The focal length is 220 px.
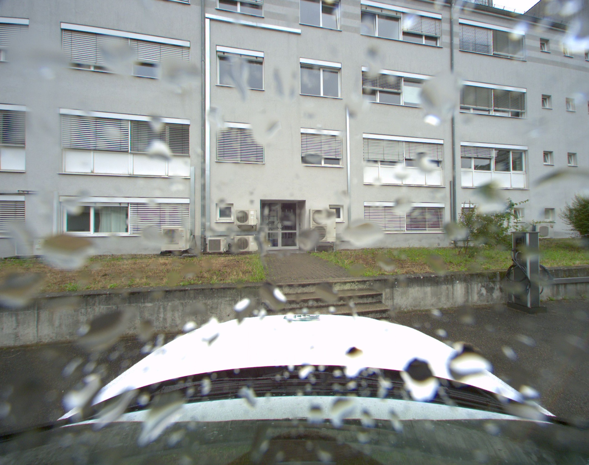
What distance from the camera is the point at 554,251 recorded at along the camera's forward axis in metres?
7.77

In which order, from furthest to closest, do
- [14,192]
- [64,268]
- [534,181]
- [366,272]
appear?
[534,181] > [14,192] > [64,268] > [366,272]

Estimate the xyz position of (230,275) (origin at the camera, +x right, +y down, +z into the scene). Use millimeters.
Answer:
(-1319, 851, 4248)

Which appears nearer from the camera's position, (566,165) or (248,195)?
(248,195)

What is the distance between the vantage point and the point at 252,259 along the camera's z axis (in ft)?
20.7

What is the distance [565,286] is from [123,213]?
13.3 meters

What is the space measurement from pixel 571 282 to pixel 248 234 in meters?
9.05

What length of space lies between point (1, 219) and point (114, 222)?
3.28 metres

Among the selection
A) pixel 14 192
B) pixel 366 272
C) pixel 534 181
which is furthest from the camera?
pixel 534 181

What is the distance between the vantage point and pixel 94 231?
26.6ft

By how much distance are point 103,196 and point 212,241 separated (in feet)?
13.8

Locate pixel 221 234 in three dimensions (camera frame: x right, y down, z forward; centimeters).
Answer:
(-304, 14, 866)

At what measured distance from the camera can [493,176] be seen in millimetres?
11423

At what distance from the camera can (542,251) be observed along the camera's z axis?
782 cm

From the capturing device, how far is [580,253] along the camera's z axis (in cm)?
701

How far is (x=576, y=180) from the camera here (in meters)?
12.3

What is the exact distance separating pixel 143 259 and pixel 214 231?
8.14 ft

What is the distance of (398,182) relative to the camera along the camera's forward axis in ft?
34.3

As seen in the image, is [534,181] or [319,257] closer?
[319,257]

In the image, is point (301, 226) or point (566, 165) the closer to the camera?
point (301, 226)

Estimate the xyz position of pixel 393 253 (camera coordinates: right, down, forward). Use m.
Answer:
(3.21, 0.75, 7.48)

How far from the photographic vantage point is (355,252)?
8273 mm

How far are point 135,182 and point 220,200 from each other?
3087mm
